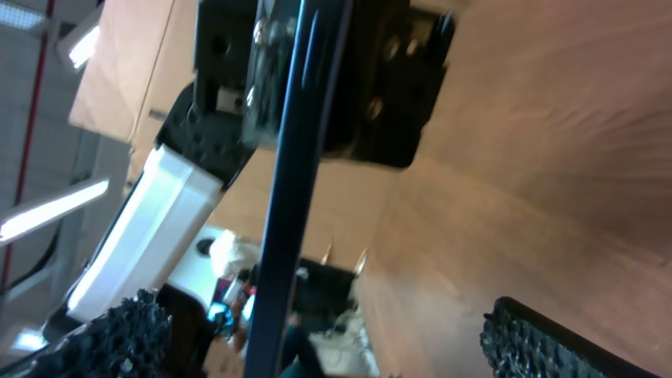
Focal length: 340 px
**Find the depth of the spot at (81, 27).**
Approx. 2903 mm.

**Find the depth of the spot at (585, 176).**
Approx. 362 mm.

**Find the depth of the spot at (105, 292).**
Approx. 296 mm.

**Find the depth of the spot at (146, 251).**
Approx. 286 mm.

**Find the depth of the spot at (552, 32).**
Approx. 489 mm.

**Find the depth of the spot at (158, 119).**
Approx. 849 mm.

